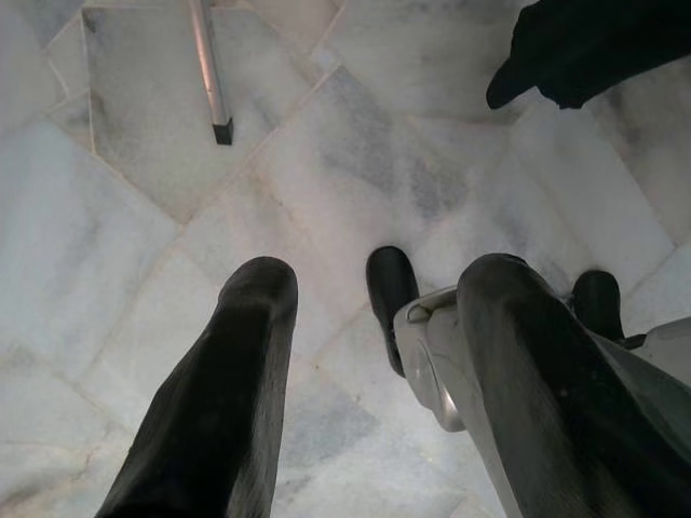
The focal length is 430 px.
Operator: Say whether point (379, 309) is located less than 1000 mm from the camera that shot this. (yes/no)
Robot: Yes.
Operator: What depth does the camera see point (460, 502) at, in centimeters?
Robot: 65.4 cm.
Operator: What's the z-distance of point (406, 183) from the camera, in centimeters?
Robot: 62.5 cm.
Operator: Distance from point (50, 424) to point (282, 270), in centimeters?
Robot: 72.8 cm.
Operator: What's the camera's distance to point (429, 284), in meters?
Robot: 0.632 m.
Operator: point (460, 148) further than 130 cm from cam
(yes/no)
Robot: No.
